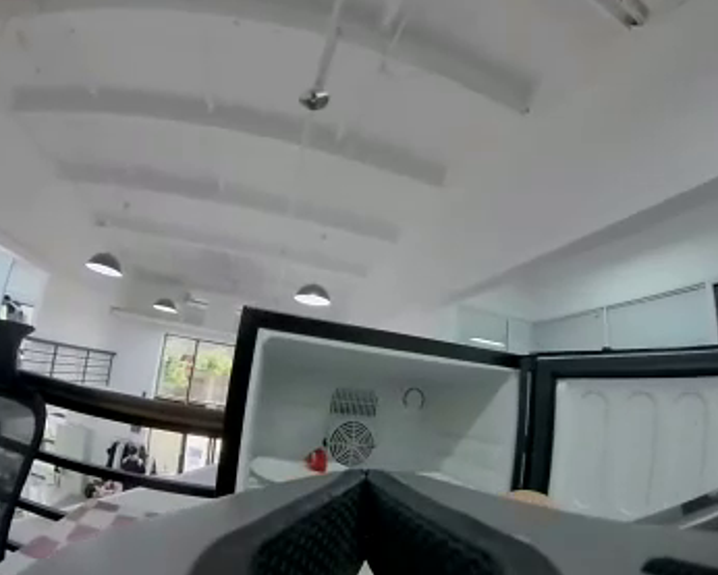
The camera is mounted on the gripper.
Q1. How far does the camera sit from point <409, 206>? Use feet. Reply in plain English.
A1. Roughly 13.0 ft.

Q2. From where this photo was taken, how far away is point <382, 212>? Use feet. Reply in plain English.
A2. About 13.6 ft from the camera.

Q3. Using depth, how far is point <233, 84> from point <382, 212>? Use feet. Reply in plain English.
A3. Best guess: 7.6 ft.

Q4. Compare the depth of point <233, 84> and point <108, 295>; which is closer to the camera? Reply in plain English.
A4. Pretty sure it's point <233, 84>.

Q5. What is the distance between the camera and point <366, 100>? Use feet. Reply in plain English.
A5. About 9.0 ft from the camera.

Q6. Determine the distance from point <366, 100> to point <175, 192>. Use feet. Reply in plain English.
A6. 8.9 ft or so.

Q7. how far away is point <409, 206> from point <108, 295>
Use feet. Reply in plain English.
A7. Approximately 16.9 ft.

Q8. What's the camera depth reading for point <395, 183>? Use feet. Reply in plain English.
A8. About 11.9 ft.

